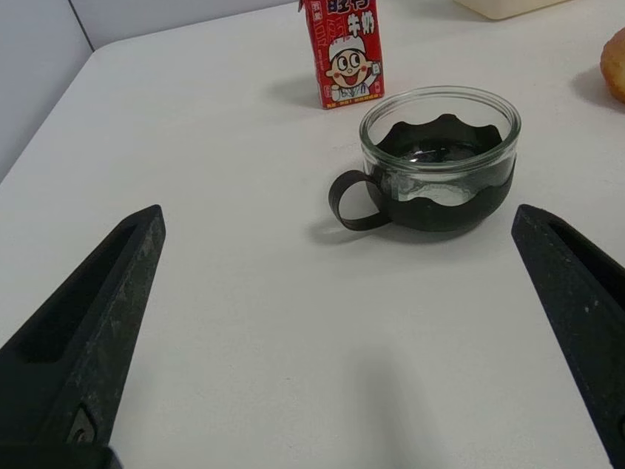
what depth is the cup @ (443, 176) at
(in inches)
The cup @ (443, 176) sits about 8.5 inches away.

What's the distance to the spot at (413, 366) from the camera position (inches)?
I'd say 7.7 inches.

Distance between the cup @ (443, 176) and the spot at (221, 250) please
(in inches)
Straight line: 5.0 inches.

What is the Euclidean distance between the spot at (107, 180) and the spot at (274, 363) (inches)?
Looks like 8.5 inches.

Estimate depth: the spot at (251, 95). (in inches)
I'd estimate 16.0 inches.

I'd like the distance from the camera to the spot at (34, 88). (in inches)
I'd estimate 18.1 inches.

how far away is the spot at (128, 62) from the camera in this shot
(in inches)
Roughly 20.8 inches from the viewpoint.

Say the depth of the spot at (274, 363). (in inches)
Close to 8.2 inches.

